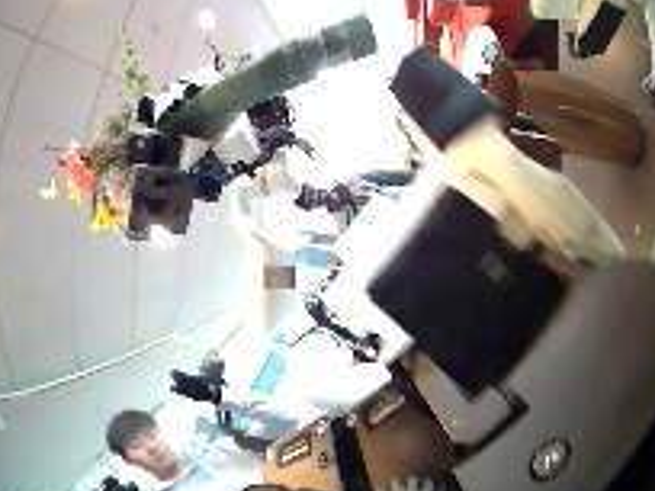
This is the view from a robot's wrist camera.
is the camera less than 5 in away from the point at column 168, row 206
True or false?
false

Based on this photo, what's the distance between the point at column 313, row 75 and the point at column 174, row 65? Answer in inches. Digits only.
98.0

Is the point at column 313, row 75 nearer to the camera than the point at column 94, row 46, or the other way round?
point at column 313, row 75

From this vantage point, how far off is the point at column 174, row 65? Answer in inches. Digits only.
61.1

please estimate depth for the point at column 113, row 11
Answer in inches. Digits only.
29.6

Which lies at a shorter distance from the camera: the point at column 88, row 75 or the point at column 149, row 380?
point at column 88, row 75

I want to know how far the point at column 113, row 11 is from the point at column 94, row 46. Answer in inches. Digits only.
16.5

